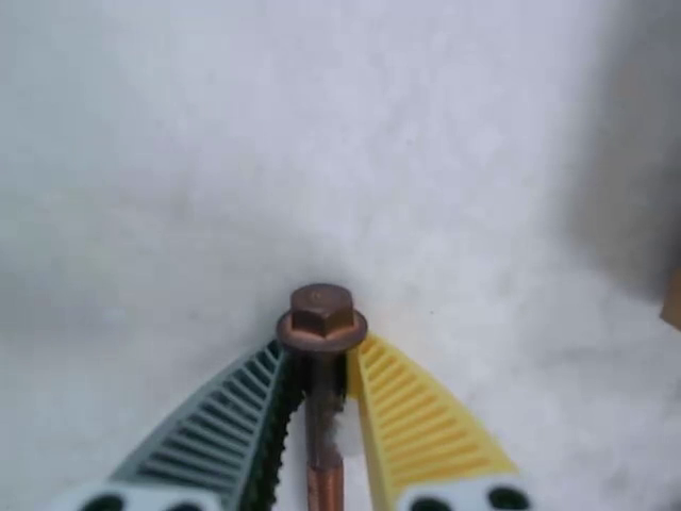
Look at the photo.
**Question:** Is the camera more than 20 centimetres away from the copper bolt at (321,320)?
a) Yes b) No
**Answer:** b

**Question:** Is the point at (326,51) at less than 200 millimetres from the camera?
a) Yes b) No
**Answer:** a

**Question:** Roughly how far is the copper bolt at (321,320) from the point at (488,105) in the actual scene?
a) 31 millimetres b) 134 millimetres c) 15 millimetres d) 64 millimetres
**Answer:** d

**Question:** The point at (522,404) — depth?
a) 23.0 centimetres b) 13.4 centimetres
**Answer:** b

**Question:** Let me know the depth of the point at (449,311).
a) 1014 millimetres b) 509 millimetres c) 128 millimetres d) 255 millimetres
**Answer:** c

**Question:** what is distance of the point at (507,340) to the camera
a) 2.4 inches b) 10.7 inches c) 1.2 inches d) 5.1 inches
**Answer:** d

